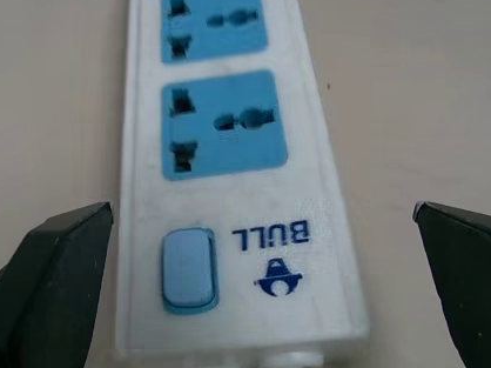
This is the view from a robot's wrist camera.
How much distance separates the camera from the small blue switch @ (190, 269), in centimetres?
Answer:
around 11.3 cm
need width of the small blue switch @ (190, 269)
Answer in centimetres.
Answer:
around 1.3 cm
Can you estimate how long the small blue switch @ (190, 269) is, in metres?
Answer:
around 0.020 m
